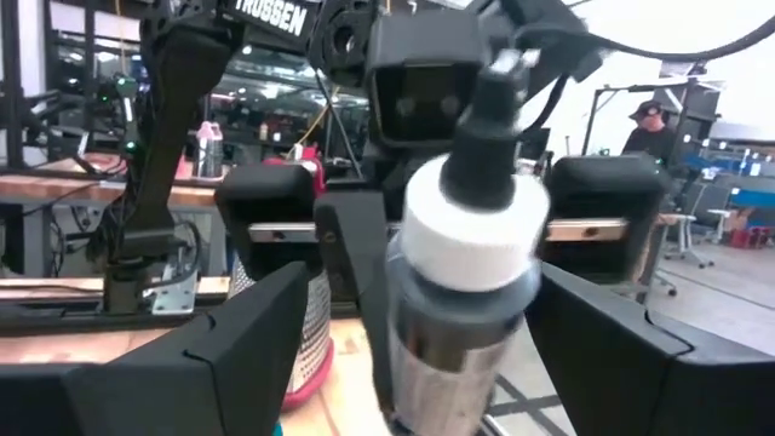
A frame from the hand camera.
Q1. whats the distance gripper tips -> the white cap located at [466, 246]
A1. 4.2 cm.

